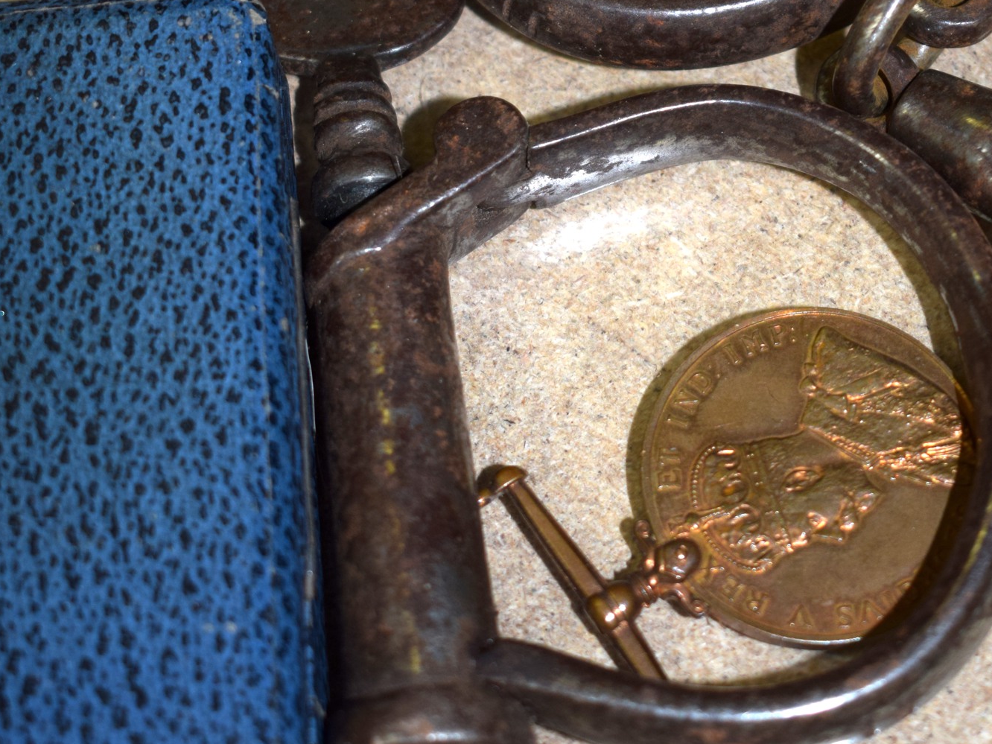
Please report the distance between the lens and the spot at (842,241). 29.6 cm
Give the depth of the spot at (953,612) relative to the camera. 25.6 cm
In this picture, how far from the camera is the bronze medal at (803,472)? 27.4 cm
